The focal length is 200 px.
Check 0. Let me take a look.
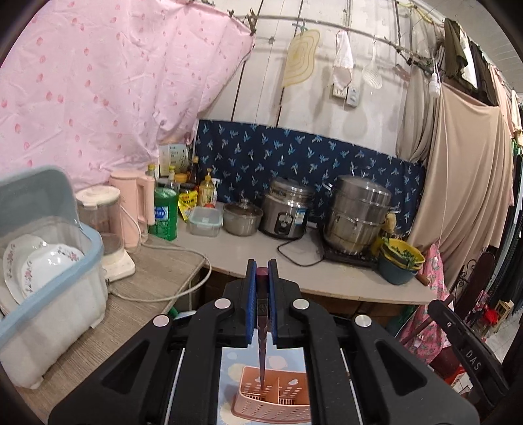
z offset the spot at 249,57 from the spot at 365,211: 0.268 m.
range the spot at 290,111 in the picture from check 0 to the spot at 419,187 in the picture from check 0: 0.933 m.
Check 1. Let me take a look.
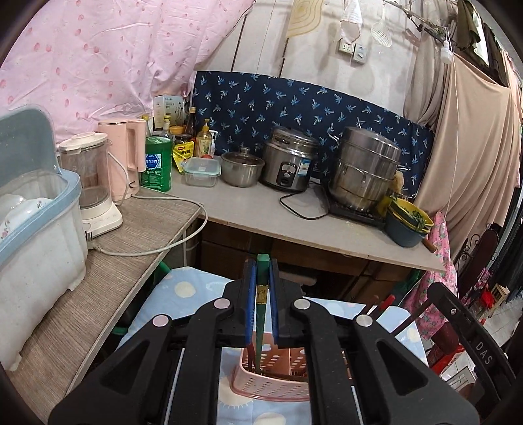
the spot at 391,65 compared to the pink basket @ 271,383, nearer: The pink basket @ 271,383.
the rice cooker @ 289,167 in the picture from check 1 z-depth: 0.813 m.
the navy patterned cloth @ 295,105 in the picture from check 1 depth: 0.934 m.
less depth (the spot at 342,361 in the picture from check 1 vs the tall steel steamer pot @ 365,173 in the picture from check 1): The spot at 342,361 in the picture from check 1.
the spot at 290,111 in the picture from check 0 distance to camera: 1.107 m.
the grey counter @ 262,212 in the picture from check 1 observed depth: 0.687 m.
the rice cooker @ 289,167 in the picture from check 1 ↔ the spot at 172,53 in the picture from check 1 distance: 0.766 m.
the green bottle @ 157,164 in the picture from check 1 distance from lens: 0.586 m.
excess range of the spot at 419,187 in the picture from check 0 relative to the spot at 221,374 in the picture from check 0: 0.631 m.
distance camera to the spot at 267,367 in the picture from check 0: 0.359 m.
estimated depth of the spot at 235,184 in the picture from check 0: 1.222 m.
